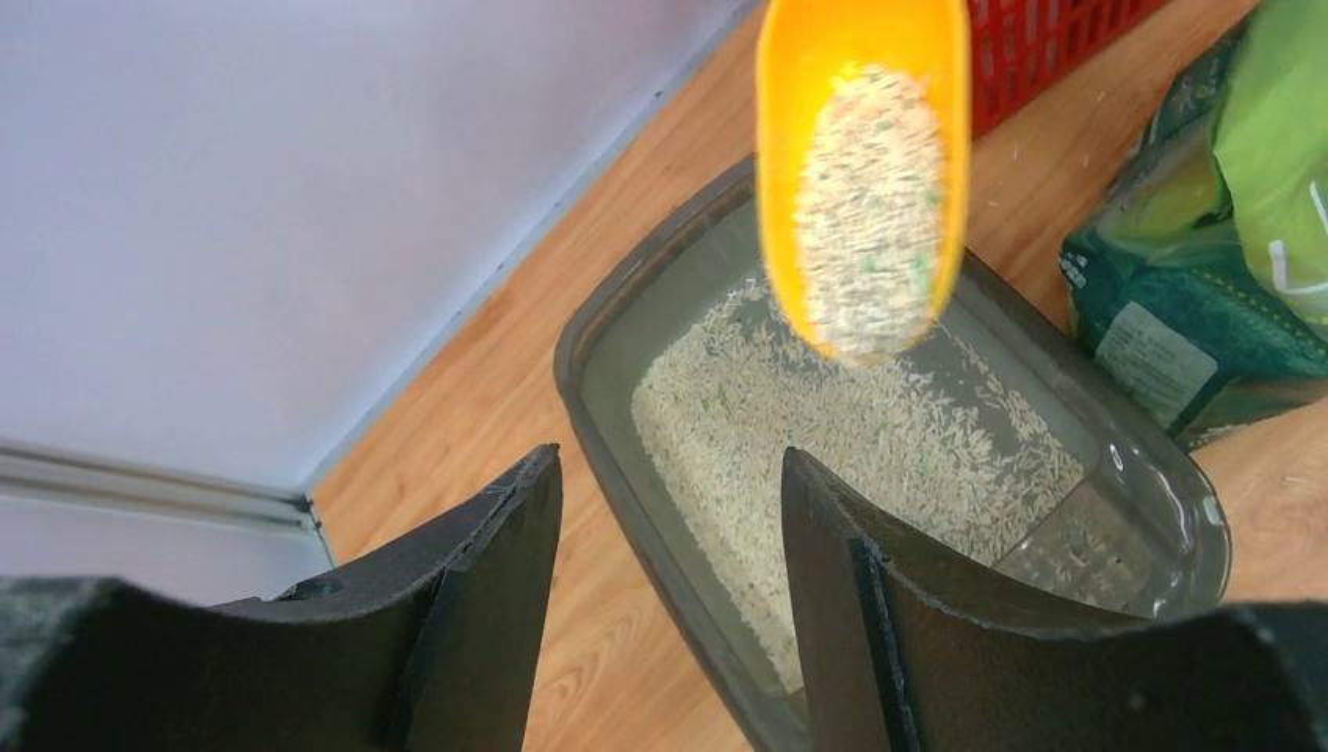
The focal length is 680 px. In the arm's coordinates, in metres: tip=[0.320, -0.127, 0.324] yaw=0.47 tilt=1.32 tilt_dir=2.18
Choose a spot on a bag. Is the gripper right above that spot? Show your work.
Bag: pixel (1205, 312)
Spot straight below the gripper: (917, 590)
Gap right in the image ≈ 0.150 m
Gap up in the image ≈ 0.100 m
Image right, in the arm's axes = (cos(yaw), sin(yaw)) = (cos(0.47), sin(0.47)) = (0.892, 0.453)
Image up, in the arm's axes = (-sin(yaw), cos(yaw)) = (-0.453, 0.892)
Move = gap right * image right + gap up * image up = 0.150 * (0.892, 0.453) + 0.100 * (-0.453, 0.892) = (0.088, 0.157) m
Goal = tip + move = (0.320, -0.127) + (0.088, 0.157) = (0.408, 0.030) m
Distance to move = sqrt(0.088^2 + 0.157^2) = 0.180 m
Lined up (within 0.02 m)? 0.180 >= 0.02, so no
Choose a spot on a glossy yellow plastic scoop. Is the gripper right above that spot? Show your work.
Glossy yellow plastic scoop: pixel (822, 35)
Spot straight below the gripper: (917, 590)
Gap right in the image ≈ 0.039 m (as if seen from straight overhead; perspective puts the point's pixel left of the landing spot)
Gap up in the image ≈ 0.130 m
Image right, in the arm's axes = (cos(yaw), sin(yaw)) = (cos(0.47), sin(0.47)) = (0.892, 0.453)
Image up, in the arm's axes = (-sin(yaw), cos(yaw)) = (-0.453, 0.892)
Move = gap right * image right + gap up * image up = 0.039 * (0.892, 0.453) + 0.130 * (-0.453, 0.892) = (-0.024, 0.134) m
Goal = tip + move = (0.320, -0.127) + (-0.024, 0.134) = (0.296, 0.007) m
Distance to move = sqrt((-0.024)^2 + 0.134^2) = 0.136 m
Lined up (within 0.02 m)? 0.136 >= 0.02, so no
